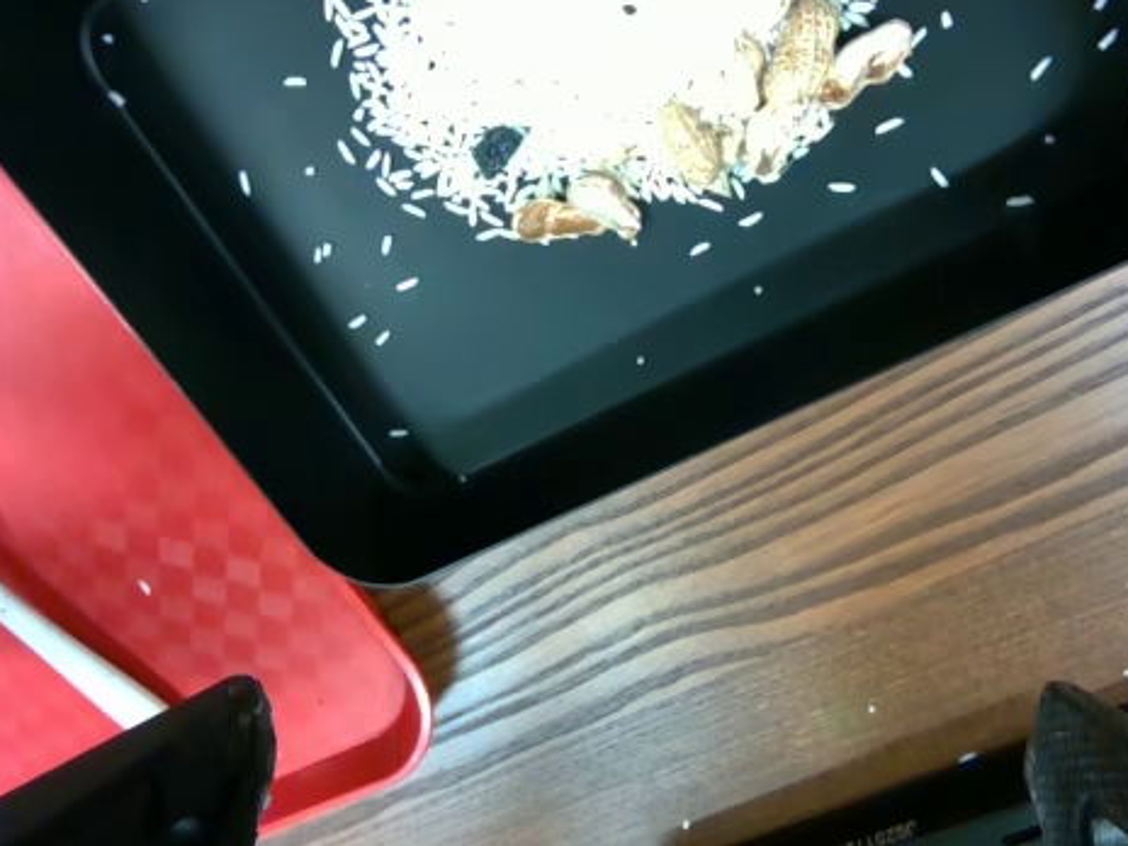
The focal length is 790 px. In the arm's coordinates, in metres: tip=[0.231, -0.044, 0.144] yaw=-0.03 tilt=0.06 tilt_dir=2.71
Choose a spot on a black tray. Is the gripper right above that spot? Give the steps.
Black tray: pixel (589, 356)
Going straight down, the gripper lands at: (678, 343)
Gap right in the image ≈ -0.027 m
Gap up in the image ≈ -0.005 m
Image right, in the arm's axes = (cos(yaw), sin(yaw)) = (cos(-0.03), sin(-0.03)) = (1.000, -0.030)
Image up, in the arm's axes = (-sin(yaw), cos(yaw)) = (0.030, 1.000)
Move = gap right · image right + gap up · image up = -0.027 · (1.000, -0.030) + (-0.005) · (0.030, 1.000) = (-0.027, -0.004) m
Goal = tip + move = (0.231, -0.044) + (-0.027, -0.004) = (0.204, -0.048) m
Length of the move = √((-0.027)² + (-0.004)²) = 0.027 m
Lined up (within 0.02 m)? 0.027 ≥ 0.02, so no
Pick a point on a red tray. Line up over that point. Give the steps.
Red tray: pixel (37, 416)
Going straight down, the gripper lands at: (678, 343)
Gap right in the image ≈ -0.214 m
Gap up in the image ≈ -0.030 m
Image right, in the arm's axes = (cos(yaw), sin(yaw)) = (cos(-0.03), sin(-0.03)) = (1.000, -0.030)
Image up, in the arm's axes = (-sin(yaw), cos(yaw)) = (0.030, 1.000)
Move = gap right · image right + gap up · image up = -0.214 · (1.000, -0.030) + (-0.030) · (0.030, 1.000) = (-0.215, -0.024) m
Goal = tip + move = (0.231, -0.044) + (-0.215, -0.024) = (0.016, -0.068) m
Length of the move = √((-0.215)² + (-0.024)²) = 0.216 m
Lined up already (within 0.02 m)? 0.216 ≥ 0.02, so no
